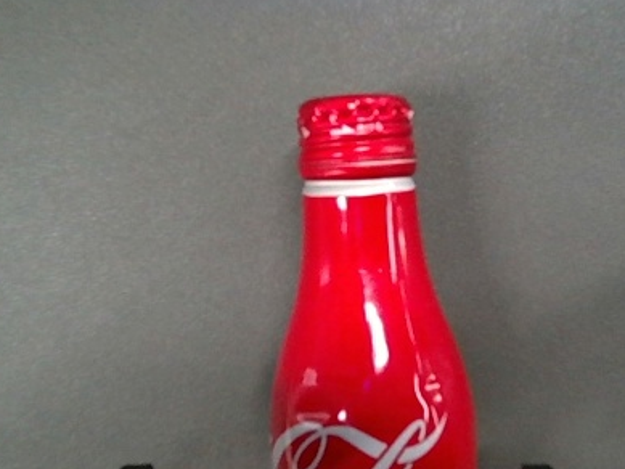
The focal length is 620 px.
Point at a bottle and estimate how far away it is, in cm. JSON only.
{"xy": [371, 423], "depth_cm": 13.0}
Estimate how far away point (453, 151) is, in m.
0.170
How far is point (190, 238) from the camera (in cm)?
17.4
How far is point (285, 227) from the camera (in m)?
0.174
